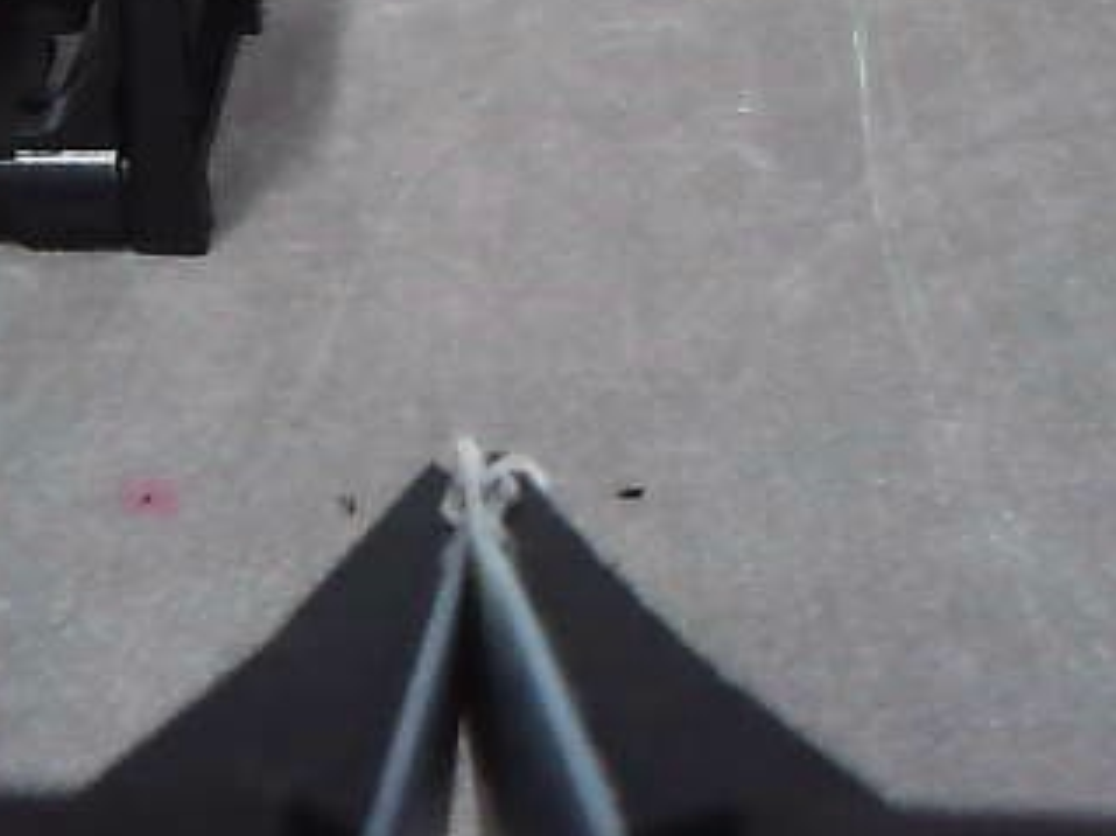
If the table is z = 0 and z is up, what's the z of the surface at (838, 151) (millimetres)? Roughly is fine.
0

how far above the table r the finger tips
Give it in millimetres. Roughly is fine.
113

